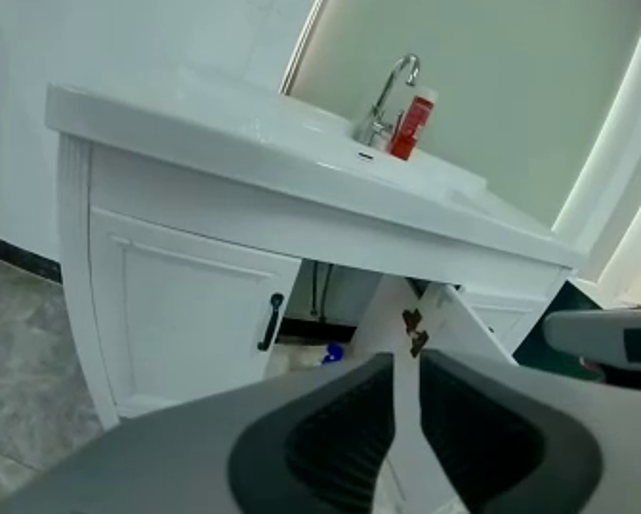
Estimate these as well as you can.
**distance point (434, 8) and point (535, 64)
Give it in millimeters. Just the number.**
563

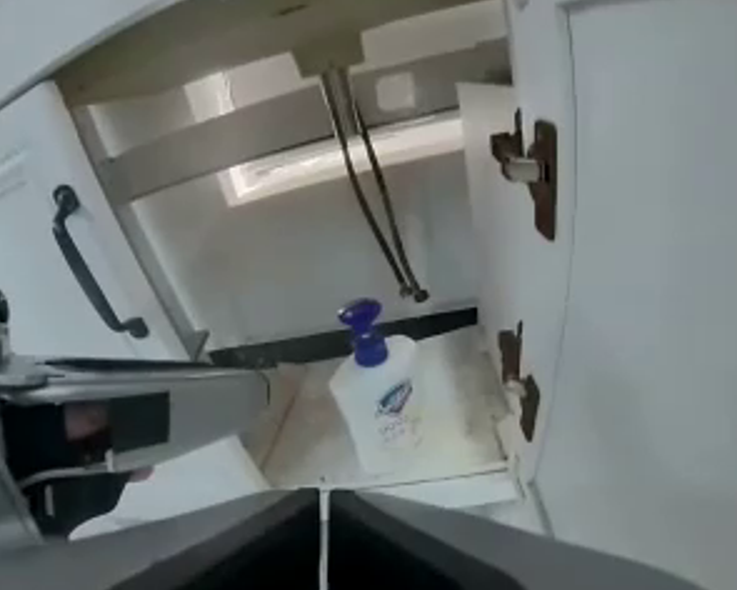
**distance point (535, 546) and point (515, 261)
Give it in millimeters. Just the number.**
277

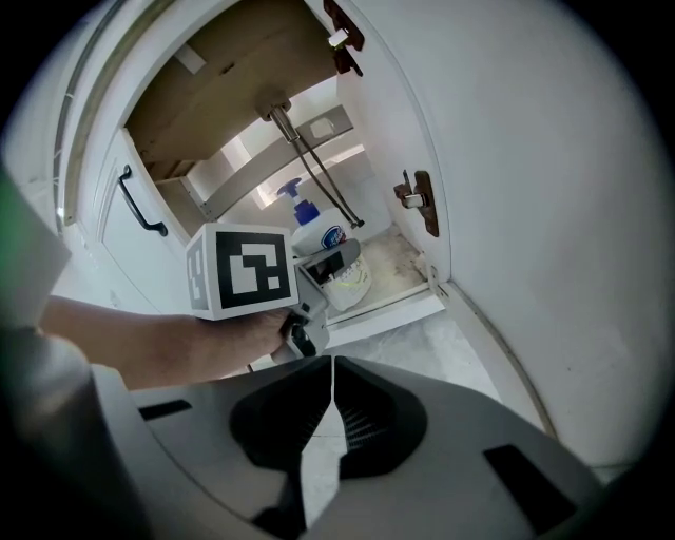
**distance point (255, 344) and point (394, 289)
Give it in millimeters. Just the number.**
212

